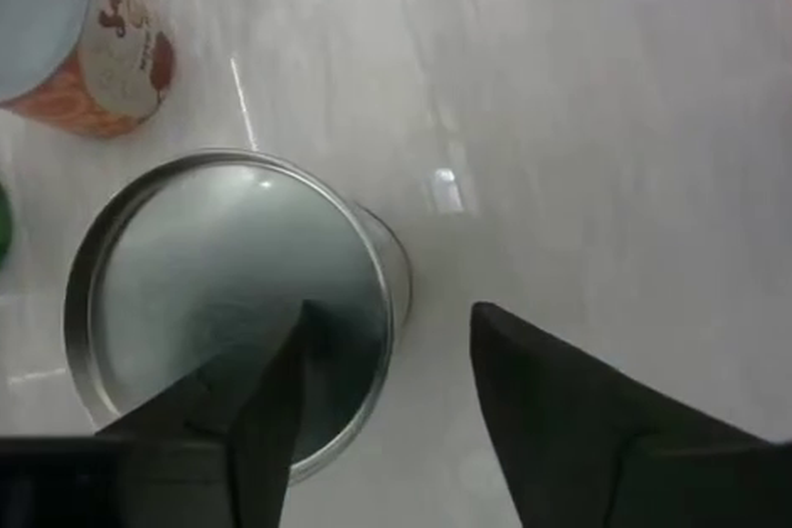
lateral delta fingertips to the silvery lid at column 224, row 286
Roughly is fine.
Left by 3 centimeters

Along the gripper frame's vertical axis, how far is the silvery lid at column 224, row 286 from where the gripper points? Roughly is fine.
Up by 1 centimeter

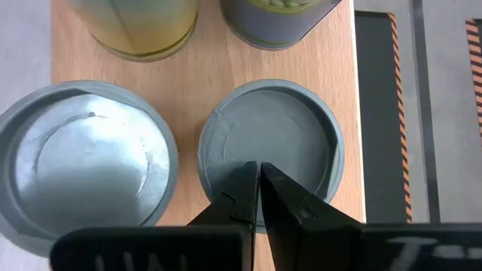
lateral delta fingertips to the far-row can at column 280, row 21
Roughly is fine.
Right by 1 centimeter

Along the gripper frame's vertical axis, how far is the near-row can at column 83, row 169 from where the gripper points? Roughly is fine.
Up by 1 centimeter

